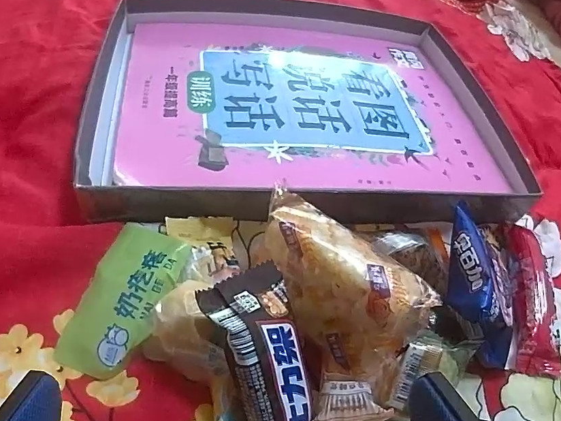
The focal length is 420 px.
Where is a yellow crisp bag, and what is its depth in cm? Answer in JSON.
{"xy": [344, 293], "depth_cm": 16.7}
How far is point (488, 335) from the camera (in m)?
0.188
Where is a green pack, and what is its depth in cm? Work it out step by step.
Position in the image: (119, 306)
Edge pixels: (76, 372), (166, 234)
Apparent span = √((166 − 76)² + (372 − 234)²) = 165 px
Real span ≈ 8.0 cm
Depth = focal length × real span / apparent span = 420 × 8.0 / 165 = 20.4 cm
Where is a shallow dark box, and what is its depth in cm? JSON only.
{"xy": [214, 205], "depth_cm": 21.6}
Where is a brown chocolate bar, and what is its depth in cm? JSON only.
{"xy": [265, 375], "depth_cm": 15.6}
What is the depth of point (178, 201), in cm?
21.2
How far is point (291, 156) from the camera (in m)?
0.264
